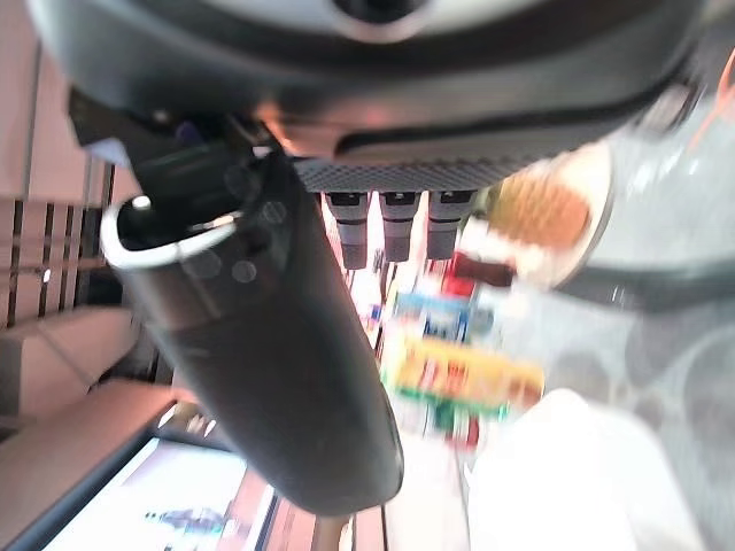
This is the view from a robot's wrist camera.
**Question:** Say how much deeper the spot at 680,451 sits than the spot at 381,490.
A) 0.194 m
B) 0.093 m
**Answer:** A)

**Question:** Tell me how far into the scene the spot at 315,459 sits, measured from the camera.
A) 0.074 m
B) 0.048 m
**Answer:** A)

**Question:** Check if the spot at 643,265 is closer to camera than the spot at 635,454.
A) Yes
B) No
**Answer:** B)

**Question:** What's the depth to the spot at 249,458?
A) 0.124 m
B) 0.045 m
C) 0.206 m
D) 0.074 m
**Answer:** D)

